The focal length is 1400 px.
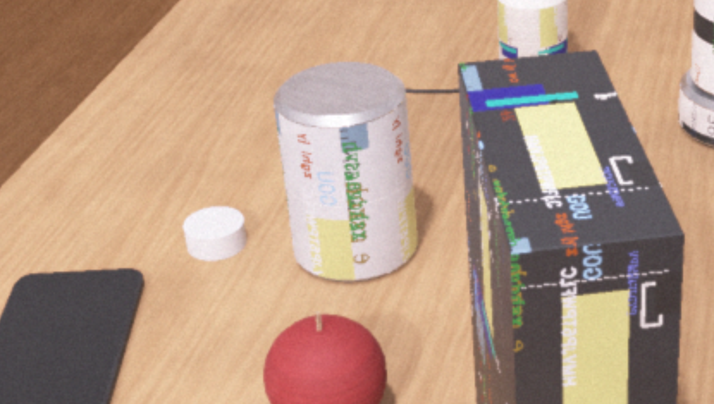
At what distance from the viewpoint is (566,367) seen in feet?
1.681

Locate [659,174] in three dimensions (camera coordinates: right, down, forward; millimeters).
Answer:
(195, -18, 893)

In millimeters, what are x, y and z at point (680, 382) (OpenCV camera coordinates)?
(168, 94, 717)

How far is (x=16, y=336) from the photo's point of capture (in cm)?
79.2

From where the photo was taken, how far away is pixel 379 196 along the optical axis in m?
0.791

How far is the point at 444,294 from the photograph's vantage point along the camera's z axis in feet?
2.631

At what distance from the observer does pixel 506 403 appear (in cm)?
55.5

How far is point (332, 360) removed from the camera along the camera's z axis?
67.7cm

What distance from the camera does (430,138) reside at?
37.72 inches

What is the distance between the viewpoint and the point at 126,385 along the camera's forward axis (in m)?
0.759

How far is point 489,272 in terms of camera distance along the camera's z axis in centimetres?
56.8

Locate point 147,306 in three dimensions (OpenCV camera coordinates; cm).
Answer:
(-11.9, 6.0, 81.9)
